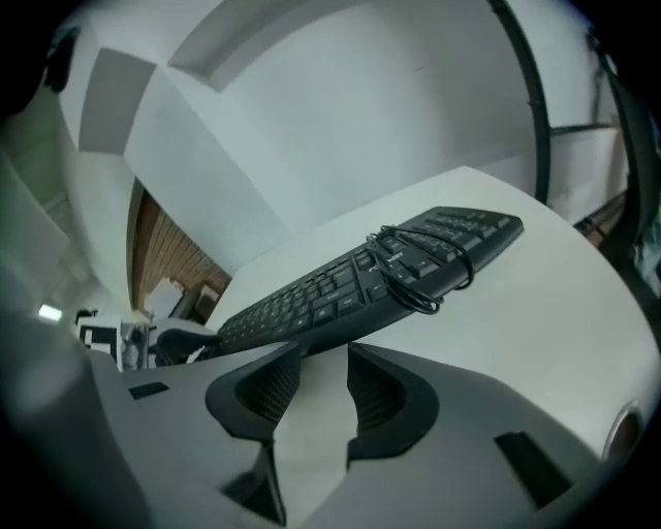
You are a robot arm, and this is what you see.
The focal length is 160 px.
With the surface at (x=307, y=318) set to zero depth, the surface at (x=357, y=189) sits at 345 millimetres.
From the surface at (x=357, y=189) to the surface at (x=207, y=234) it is 557 millimetres.
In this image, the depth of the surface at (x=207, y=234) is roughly 485 millimetres.
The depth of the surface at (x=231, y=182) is 358 millimetres.
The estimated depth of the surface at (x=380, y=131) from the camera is 360 millimetres.
